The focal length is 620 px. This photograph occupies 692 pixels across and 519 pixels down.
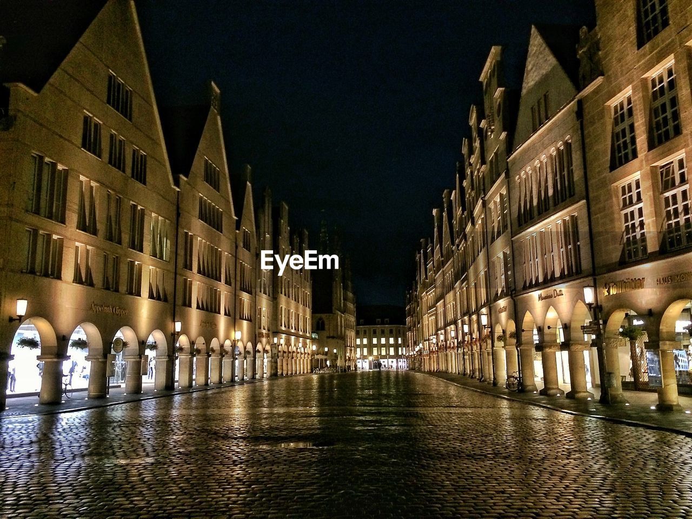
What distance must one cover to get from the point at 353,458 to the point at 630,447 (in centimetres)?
666

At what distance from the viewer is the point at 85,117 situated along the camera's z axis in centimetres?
3525

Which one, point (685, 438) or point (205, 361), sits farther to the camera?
point (205, 361)

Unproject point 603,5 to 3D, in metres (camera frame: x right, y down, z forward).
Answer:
(11.66, -11.54, 27.97)

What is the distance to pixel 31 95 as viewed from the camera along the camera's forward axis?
29969mm

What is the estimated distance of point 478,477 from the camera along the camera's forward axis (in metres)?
11.2

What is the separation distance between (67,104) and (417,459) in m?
28.8

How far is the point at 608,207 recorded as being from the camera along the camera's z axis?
27.7m

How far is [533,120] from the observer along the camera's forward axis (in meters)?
37.5

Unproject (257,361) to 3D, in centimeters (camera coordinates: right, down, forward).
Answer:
(-1034, 1198, 7212)

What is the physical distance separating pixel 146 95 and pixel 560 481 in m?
40.6

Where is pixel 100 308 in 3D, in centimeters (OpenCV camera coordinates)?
(-1409, 284, 3534)

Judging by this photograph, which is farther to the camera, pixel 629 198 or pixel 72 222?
pixel 72 222

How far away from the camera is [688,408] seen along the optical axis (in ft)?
78.4

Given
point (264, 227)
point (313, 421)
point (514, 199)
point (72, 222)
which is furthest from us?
point (264, 227)

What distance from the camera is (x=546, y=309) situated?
34.1m

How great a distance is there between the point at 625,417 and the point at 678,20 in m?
14.6

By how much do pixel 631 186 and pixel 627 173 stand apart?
686 mm

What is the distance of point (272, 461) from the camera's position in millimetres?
13141

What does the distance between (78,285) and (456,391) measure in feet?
78.1

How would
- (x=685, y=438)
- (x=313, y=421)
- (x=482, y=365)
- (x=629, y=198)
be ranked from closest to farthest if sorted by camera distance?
1. (x=685, y=438)
2. (x=313, y=421)
3. (x=629, y=198)
4. (x=482, y=365)

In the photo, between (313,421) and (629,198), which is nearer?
(313,421)

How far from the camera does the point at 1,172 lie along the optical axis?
28500mm
